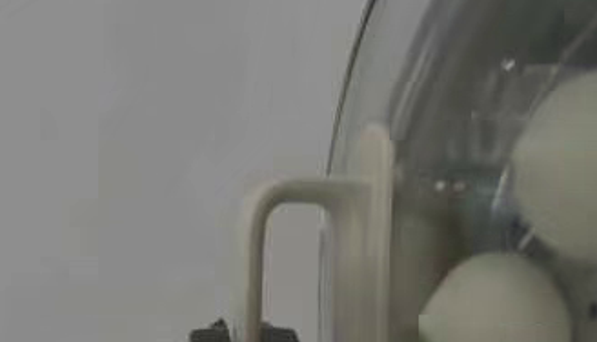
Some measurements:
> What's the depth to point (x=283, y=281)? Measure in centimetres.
50.4 cm.
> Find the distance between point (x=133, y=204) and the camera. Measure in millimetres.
474 mm.
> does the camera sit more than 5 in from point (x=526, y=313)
Yep.
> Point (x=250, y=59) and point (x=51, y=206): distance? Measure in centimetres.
20.1 cm.
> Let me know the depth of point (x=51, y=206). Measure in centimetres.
45.9 cm.
